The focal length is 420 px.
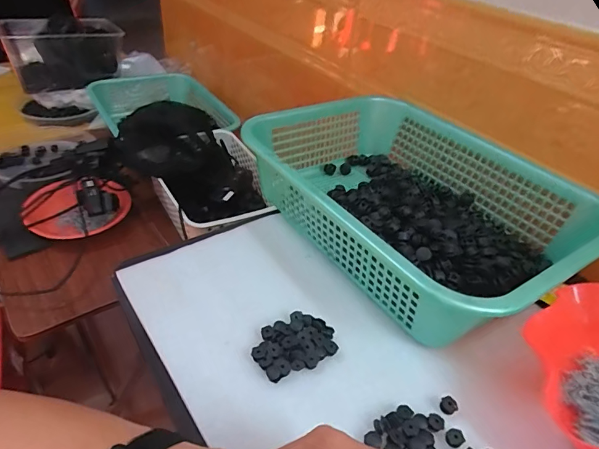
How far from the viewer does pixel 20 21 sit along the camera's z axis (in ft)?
3.760

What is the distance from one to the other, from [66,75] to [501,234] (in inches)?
45.57

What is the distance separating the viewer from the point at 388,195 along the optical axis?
589 mm

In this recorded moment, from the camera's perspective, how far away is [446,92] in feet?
2.043

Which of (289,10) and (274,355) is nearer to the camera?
(274,355)

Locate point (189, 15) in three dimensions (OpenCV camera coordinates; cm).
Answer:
(-34.1, -64.2, 128.2)

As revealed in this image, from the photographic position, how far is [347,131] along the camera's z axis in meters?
0.675

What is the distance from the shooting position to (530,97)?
53.3 centimetres

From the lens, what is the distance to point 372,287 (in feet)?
1.464

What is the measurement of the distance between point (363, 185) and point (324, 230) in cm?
16.6

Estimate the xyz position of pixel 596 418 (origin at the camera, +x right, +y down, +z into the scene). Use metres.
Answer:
(0.246, 0.161, 0.369)

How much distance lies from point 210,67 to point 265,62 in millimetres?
230

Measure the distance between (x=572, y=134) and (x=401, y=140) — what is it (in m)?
0.230

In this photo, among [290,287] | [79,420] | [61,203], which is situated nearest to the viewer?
[79,420]

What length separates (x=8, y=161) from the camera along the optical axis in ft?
2.989

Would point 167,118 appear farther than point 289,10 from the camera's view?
No

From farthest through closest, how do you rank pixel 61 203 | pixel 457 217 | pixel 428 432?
pixel 61 203 → pixel 457 217 → pixel 428 432

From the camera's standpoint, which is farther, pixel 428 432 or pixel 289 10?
pixel 289 10

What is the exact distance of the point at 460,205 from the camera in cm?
60.9

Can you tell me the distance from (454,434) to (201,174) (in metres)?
0.622

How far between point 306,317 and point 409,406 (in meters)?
0.121

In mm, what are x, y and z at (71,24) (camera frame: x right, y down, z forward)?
(-637, -556, 1141)

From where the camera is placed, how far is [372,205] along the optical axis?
550 mm
